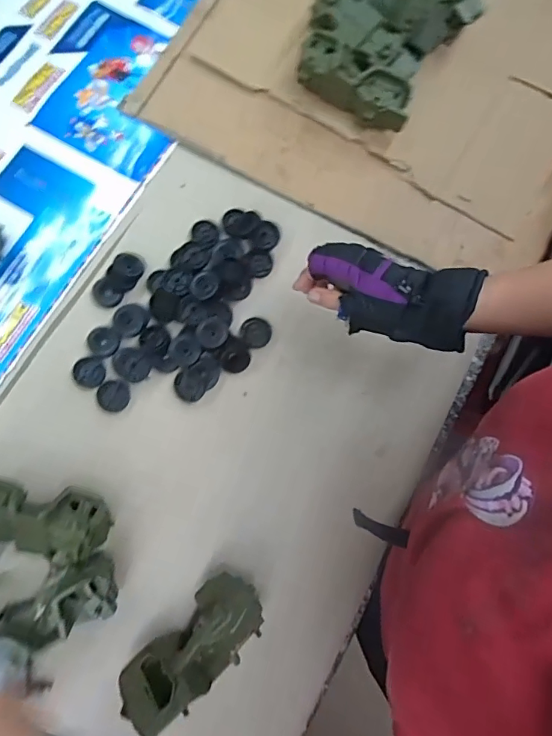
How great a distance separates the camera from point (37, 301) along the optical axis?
0.650 m

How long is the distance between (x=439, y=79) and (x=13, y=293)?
0.774 m

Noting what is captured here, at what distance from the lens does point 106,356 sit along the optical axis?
63.9 centimetres

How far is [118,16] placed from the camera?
2.415 ft

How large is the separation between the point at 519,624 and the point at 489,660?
21mm

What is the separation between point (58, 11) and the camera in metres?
0.741

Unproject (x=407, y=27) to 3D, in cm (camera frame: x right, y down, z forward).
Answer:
(20.0, -52.1, 68.1)

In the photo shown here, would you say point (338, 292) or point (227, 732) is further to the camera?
point (227, 732)

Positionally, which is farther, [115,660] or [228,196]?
[228,196]

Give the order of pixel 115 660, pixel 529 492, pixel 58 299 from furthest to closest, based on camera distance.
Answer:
pixel 58 299
pixel 115 660
pixel 529 492

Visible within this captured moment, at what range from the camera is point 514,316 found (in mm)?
453

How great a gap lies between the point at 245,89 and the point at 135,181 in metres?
0.230

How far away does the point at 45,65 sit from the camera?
0.708 m

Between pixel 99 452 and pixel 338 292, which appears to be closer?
pixel 338 292

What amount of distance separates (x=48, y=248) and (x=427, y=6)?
0.690 meters

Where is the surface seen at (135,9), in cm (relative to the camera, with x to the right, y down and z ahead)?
(-24.1, -61.8, 74.5)

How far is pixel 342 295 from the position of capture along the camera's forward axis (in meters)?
0.497

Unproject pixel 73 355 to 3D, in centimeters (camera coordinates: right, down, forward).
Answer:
(-27.7, -1.9, 62.5)

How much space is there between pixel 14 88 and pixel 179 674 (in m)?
0.866

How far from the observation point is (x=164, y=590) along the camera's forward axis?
59.4 centimetres

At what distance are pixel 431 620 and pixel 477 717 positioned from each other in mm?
53

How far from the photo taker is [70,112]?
700mm

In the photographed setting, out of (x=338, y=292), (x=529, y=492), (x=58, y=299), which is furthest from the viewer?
(x=58, y=299)
